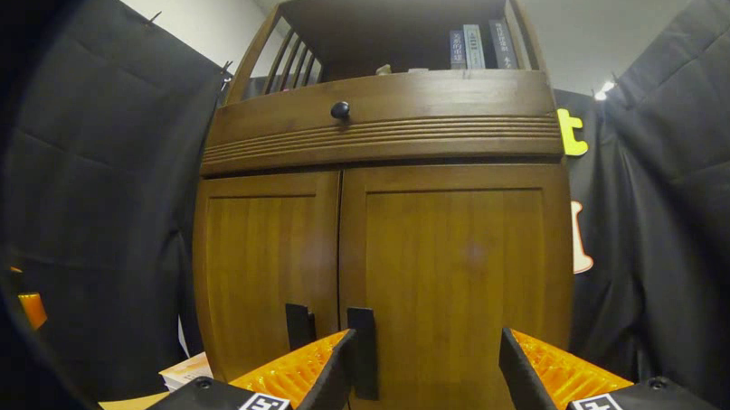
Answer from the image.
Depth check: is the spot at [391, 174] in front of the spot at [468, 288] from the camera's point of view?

No.

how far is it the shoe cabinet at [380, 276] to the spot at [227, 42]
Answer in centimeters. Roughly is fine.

175 centimetres.

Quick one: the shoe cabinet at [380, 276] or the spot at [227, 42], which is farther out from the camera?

The spot at [227, 42].

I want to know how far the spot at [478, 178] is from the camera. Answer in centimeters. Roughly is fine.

32 centimetres.

